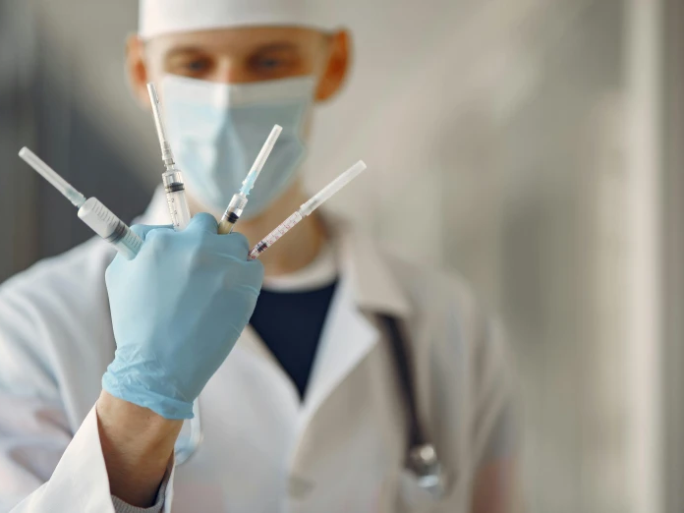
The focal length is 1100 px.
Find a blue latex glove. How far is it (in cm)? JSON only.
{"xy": [178, 313], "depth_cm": 69.9}
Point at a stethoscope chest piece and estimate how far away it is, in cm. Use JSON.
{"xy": [427, 470], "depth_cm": 91.5}
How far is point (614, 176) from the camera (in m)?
1.214
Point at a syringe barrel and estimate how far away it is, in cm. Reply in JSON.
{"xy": [110, 227], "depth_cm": 69.7}
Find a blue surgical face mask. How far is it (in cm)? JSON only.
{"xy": [236, 136], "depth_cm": 87.3}
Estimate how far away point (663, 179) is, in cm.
115.5
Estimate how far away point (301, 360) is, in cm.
94.8
